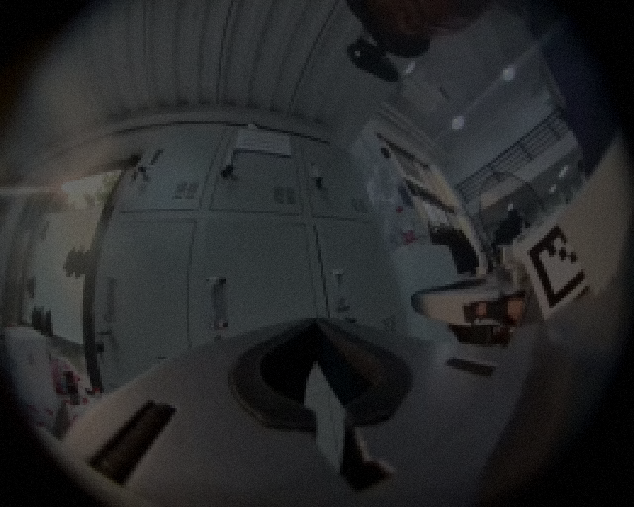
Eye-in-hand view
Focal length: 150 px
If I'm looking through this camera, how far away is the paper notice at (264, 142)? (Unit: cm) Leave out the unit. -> 49
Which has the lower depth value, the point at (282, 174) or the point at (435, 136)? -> point at (282, 174)
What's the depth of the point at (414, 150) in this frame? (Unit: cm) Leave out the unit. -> 364
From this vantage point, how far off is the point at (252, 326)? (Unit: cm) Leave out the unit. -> 29
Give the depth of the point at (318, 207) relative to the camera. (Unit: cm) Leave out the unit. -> 47
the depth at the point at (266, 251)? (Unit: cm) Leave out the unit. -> 36
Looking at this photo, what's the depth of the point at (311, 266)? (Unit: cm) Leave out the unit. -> 39
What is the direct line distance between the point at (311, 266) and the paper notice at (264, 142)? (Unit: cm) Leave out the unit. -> 51
